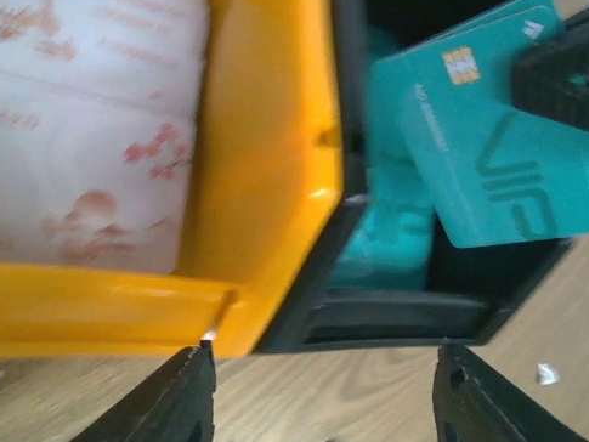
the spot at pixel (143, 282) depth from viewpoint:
13 cm
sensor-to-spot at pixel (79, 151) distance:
15 cm
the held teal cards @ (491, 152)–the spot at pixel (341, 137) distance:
6 cm
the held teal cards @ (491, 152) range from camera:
16 cm
